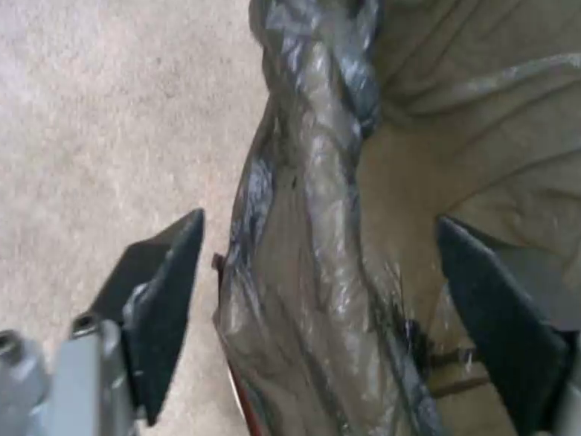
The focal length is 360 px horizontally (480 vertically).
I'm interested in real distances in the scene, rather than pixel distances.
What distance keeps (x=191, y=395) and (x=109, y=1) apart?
25.4 cm

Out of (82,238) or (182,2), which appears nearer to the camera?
(82,238)

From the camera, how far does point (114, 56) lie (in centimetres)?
29.4

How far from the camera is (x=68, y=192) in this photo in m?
0.25

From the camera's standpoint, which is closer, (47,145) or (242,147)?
(47,145)

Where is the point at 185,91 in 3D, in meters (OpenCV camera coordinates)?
(-0.090, -0.081, 0.312)

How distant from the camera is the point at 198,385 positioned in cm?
24.9

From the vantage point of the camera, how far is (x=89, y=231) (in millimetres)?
249

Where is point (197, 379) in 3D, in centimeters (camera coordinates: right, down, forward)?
(-6.5, 8.5, 25.0)

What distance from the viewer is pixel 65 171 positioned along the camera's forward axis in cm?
25.4

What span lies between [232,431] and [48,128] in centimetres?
21.1

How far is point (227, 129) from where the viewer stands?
31.8cm

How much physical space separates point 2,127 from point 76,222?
7.2 cm

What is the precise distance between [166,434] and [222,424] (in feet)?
0.12

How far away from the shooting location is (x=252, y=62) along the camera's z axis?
1.151 ft

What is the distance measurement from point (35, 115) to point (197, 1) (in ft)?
0.53

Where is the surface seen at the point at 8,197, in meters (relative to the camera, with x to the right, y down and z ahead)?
(-0.189, -0.010, 0.235)

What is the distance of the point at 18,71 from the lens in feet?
0.86

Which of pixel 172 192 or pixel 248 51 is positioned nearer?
pixel 172 192

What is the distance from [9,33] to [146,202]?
14.2cm

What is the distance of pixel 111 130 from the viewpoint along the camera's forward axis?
0.903 ft
